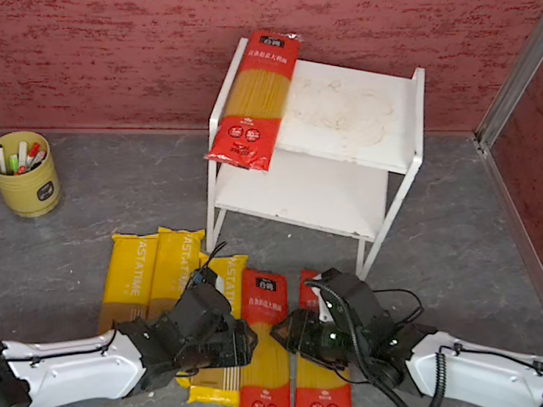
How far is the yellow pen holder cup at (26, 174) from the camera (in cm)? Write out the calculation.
Actual span ≈ 17.1 cm
Endpoints: (6, 133), (46, 214)
Span in pixels = √((46 - 6)² + (214 - 133)²) = 90 px
Focal length ≈ 530 px
Depth = focal length × actual span / span in pixels = 530 × 17.1 / 90 = 100.7 cm
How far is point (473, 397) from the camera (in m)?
0.564
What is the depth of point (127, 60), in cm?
110.5
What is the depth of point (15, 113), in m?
1.228
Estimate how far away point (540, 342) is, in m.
0.926
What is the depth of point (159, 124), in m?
1.258
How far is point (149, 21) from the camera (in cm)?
103.7
